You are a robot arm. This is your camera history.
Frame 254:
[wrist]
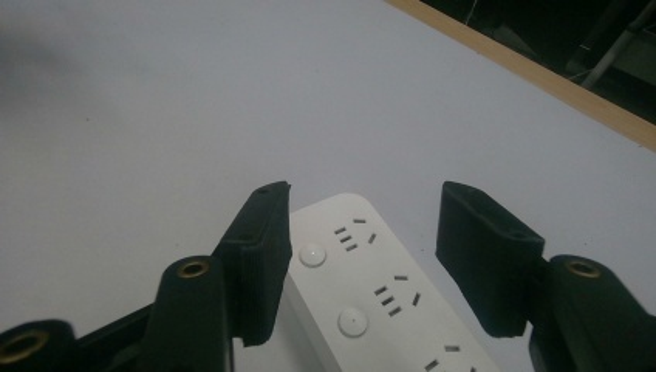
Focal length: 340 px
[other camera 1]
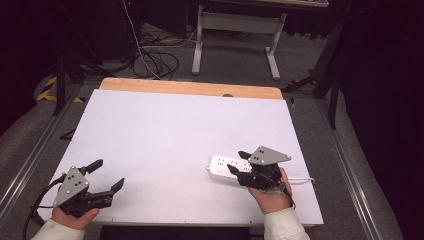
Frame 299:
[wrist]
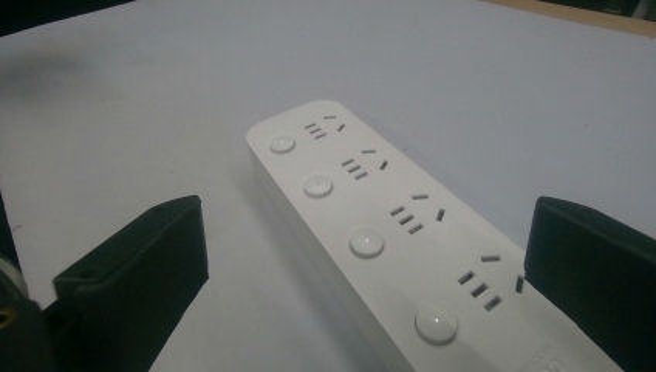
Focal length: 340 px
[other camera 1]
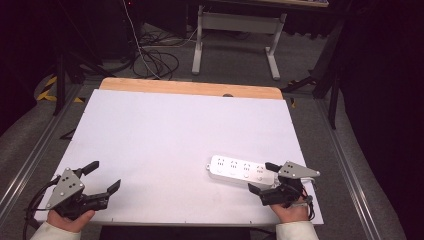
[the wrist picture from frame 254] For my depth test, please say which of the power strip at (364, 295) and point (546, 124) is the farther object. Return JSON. {"result": "point (546, 124)"}
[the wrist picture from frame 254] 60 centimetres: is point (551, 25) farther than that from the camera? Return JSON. {"result": true}
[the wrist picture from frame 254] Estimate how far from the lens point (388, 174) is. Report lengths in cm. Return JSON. {"result_cm": 28.0}
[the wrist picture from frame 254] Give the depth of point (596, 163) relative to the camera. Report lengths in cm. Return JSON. {"result_cm": 31.8}
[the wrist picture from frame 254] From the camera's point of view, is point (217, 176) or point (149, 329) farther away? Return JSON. {"result": "point (217, 176)"}
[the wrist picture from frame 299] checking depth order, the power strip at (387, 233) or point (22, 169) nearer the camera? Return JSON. {"result": "power strip at (387, 233)"}
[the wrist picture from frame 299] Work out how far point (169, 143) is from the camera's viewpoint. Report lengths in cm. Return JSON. {"result_cm": 26.1}
